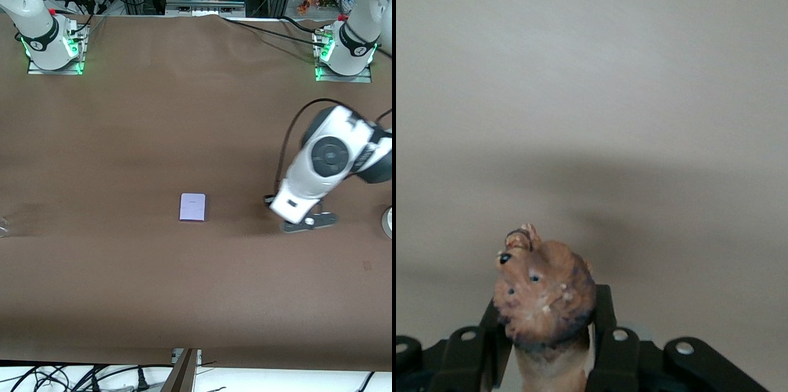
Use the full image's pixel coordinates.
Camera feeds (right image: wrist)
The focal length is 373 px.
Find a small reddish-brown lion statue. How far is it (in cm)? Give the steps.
Location: (544, 302)
Endpoints: (494, 304), (591, 314)
Span in pixels = √((591 - 494)² + (314 - 304)²) = 98 px
Real span ≈ 3.1 cm
Depth = focal length × real span / span in pixels = 373 × 3.1 / 98 = 11.8 cm
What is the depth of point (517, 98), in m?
0.294
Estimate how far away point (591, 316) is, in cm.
12.1
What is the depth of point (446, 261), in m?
0.319
